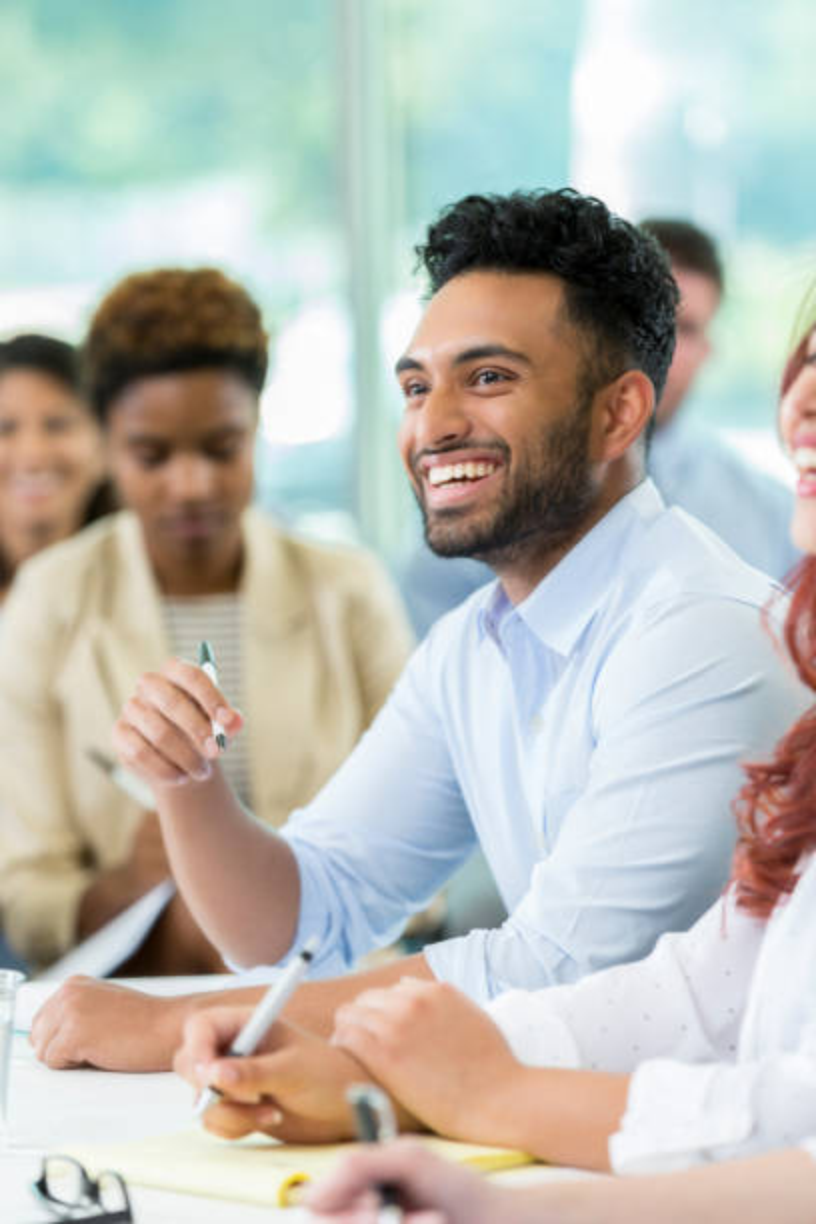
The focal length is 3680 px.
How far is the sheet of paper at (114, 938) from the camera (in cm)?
281.3
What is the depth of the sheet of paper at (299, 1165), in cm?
203.6
